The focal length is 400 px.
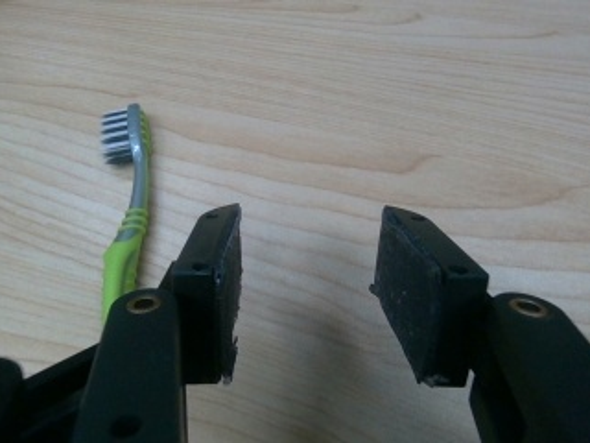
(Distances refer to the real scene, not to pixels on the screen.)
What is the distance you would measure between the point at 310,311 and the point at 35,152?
0.136 metres

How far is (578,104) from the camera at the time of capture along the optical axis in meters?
0.180

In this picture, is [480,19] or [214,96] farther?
[480,19]

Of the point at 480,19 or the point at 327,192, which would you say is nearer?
the point at 327,192

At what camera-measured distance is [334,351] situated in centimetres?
12.3

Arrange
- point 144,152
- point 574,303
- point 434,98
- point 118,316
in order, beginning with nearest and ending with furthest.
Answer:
point 118,316 → point 574,303 → point 144,152 → point 434,98

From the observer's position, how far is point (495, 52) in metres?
0.199

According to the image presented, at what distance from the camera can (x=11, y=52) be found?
0.666 feet

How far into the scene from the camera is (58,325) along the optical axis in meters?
0.126

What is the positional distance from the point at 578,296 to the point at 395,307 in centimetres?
8.0

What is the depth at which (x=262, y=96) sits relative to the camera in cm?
18.3

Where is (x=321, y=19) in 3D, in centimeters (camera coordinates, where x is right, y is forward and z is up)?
(1.4, 21.6, 10.9)

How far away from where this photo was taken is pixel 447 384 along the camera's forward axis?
7.8 cm

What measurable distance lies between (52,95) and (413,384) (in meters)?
0.198

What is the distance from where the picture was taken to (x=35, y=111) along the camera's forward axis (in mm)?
179

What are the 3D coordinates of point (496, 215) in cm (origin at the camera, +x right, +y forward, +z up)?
(7.3, 15.0, 0.2)

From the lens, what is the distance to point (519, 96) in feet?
0.600

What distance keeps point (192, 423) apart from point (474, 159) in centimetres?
13.9

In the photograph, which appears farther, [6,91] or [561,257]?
[6,91]

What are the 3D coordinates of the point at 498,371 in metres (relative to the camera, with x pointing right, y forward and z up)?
(0.032, 0.064, -0.023)

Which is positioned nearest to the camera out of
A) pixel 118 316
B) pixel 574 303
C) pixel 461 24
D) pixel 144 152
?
pixel 118 316

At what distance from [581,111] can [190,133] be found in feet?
0.551
